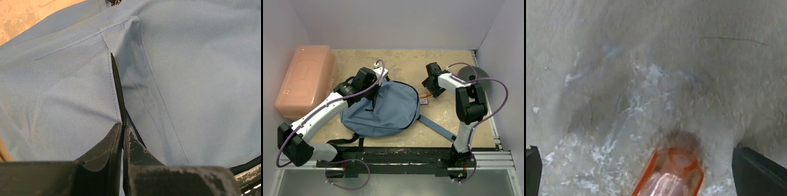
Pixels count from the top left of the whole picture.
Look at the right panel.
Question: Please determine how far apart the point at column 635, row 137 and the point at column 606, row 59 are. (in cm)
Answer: 3.3 cm

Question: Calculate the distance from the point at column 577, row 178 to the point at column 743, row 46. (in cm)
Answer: 8.7 cm

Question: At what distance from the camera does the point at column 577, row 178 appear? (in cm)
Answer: 17.4 cm

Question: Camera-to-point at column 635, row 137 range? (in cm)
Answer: 16.2 cm

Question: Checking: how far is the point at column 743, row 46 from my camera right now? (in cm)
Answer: 14.1 cm

